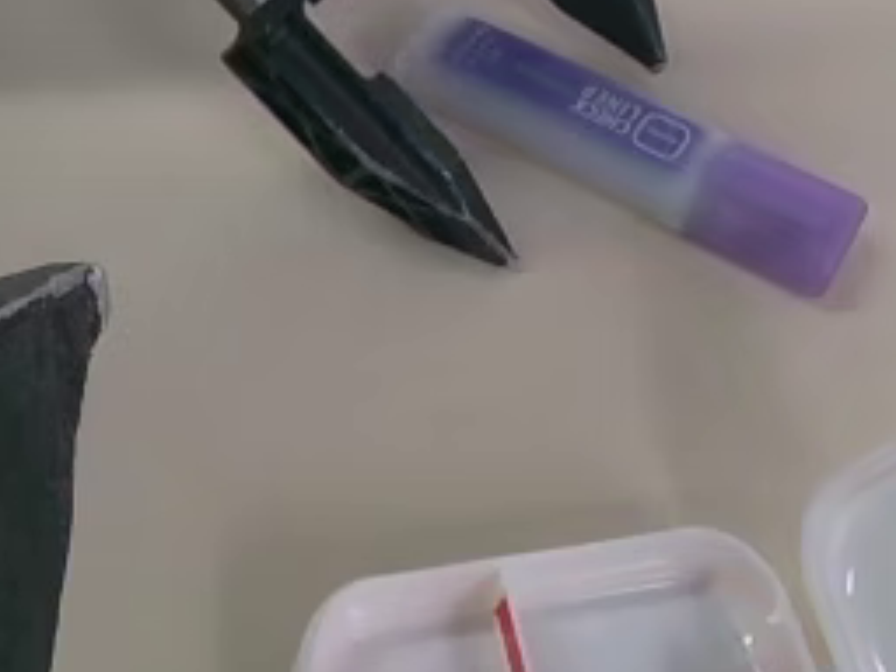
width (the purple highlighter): 0.9 inches.
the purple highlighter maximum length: 4.3 inches.
